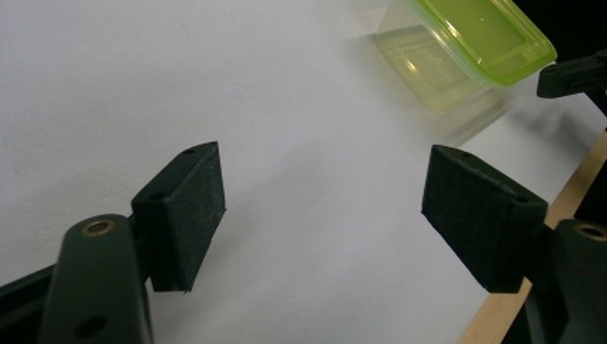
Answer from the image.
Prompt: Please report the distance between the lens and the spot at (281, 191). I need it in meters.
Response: Approx. 0.150 m

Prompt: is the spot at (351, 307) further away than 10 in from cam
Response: No

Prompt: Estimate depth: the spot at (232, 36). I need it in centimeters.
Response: Approx. 18.6 cm

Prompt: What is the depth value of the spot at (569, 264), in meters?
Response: Approx. 0.060 m

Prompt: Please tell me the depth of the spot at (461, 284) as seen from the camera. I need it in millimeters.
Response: Approx. 171 mm

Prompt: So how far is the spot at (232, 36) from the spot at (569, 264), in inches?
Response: Approx. 7.3 in

